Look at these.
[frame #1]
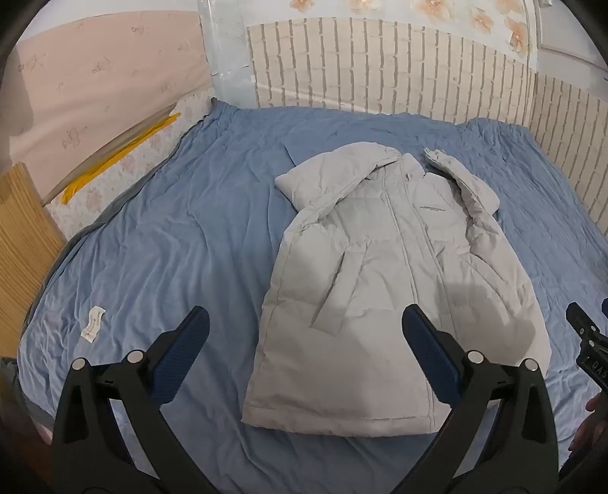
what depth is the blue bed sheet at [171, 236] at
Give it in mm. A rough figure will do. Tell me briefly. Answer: It's about 567mm away.
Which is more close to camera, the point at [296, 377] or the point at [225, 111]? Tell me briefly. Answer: Going with the point at [296, 377].
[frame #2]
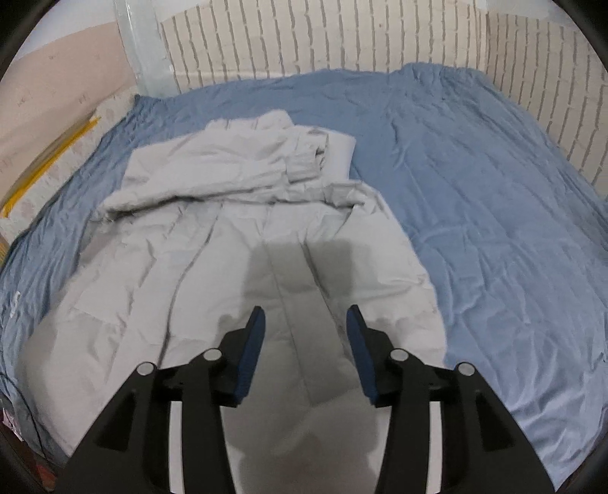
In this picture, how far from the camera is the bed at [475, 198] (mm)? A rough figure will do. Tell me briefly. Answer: Depth: 309mm.
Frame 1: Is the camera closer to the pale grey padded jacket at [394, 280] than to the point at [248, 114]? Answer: yes
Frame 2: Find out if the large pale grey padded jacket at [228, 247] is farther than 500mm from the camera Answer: no
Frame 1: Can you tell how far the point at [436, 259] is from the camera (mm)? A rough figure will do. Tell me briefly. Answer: That's 350mm.
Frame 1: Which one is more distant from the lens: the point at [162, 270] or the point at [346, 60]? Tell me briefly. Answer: Looks like the point at [346, 60].
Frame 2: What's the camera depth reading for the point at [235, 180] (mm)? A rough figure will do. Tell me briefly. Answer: I'd estimate 272mm.
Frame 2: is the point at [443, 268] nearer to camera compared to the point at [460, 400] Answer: no
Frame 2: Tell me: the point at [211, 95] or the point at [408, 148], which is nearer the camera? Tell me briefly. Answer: That's the point at [408, 148].
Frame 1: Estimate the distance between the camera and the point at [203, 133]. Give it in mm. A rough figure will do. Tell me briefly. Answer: I'd estimate 1050mm.
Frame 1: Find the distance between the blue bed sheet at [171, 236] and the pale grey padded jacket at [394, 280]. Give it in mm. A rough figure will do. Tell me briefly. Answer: Roughly 549mm in a straight line.
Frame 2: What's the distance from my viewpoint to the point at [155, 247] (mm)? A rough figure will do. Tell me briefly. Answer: The camera is 243mm from the point at [155, 247].
